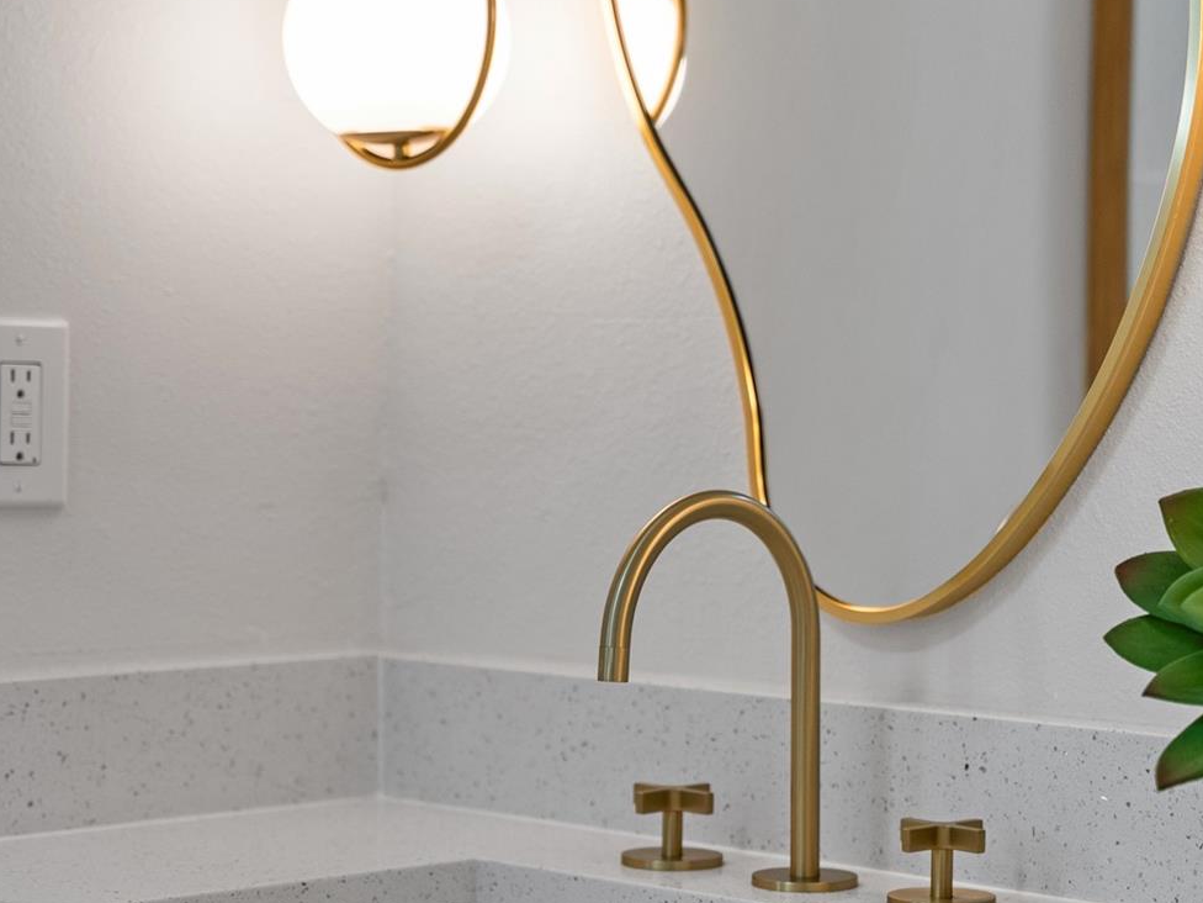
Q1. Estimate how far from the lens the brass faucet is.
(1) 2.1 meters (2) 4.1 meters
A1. (1)

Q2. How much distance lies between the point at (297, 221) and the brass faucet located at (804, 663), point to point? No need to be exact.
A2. 0.6 meters

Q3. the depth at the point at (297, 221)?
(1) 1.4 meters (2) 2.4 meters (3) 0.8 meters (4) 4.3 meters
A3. (2)

